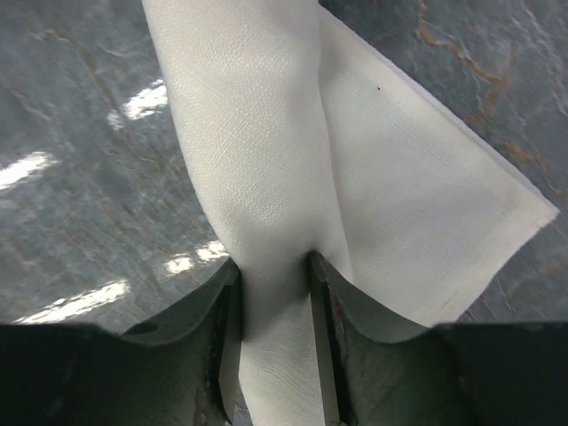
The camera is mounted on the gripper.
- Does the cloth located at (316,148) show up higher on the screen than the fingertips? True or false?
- True
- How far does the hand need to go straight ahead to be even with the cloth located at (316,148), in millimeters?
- About 21 millimeters
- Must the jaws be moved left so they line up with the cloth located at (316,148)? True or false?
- False
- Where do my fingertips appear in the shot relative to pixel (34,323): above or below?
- Above
